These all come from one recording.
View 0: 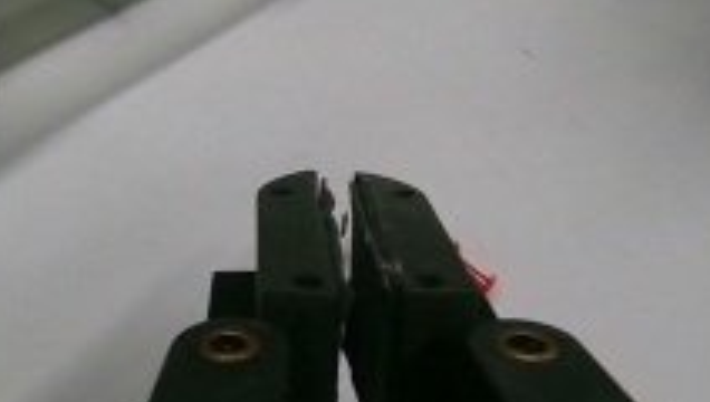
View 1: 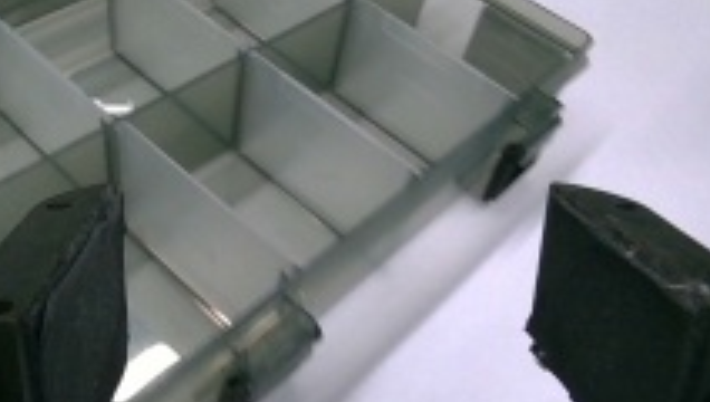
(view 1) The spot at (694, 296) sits 0.08m from the camera.
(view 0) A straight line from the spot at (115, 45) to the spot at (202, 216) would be 0.06m long.
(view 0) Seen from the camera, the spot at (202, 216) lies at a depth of 0.16m.
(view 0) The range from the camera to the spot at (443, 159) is 0.19m.
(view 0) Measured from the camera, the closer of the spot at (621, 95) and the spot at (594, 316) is the spot at (594, 316).
